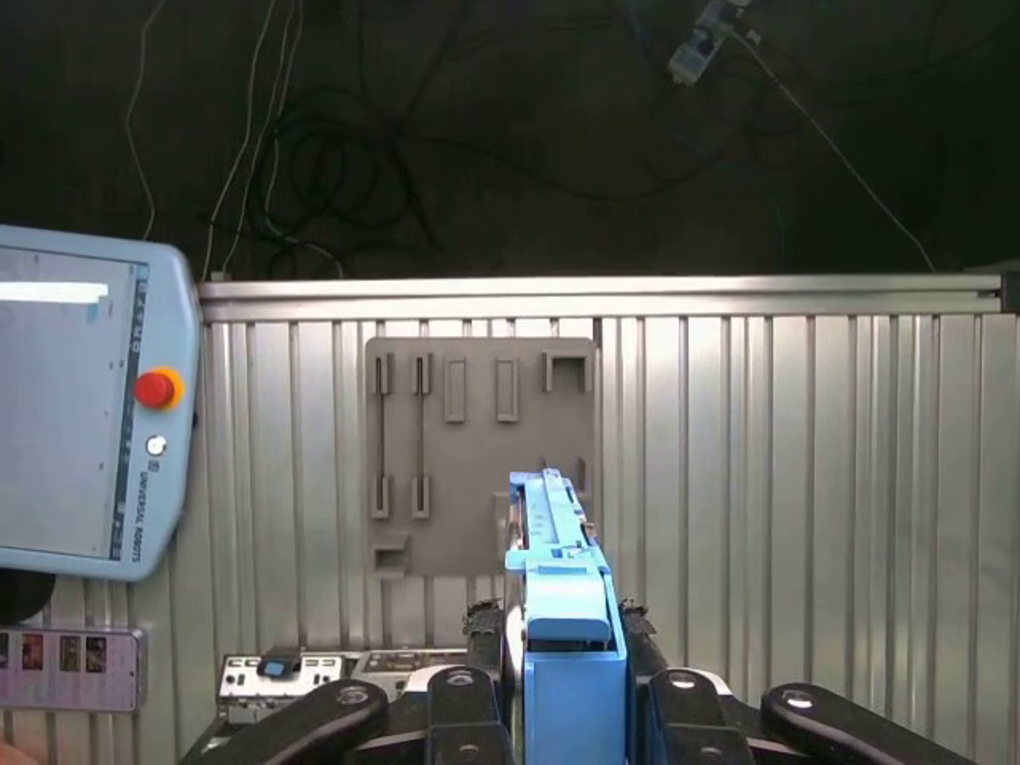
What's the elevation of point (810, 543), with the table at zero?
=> Relative to the table, the height of point (810, 543) is 0 mm.
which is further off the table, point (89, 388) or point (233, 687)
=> Of point (89, 388) and point (233, 687), point (233, 687) is higher.
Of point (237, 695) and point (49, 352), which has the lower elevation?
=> Of point (237, 695) and point (49, 352), point (49, 352) is lower.
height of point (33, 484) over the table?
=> Relative to the table, the height of point (33, 484) is 30 mm.
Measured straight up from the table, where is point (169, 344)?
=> Measured up from the table, point (169, 344) is at 36 mm.
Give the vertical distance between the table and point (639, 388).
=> Measured up from the table, point (639, 388) is at 0 mm.
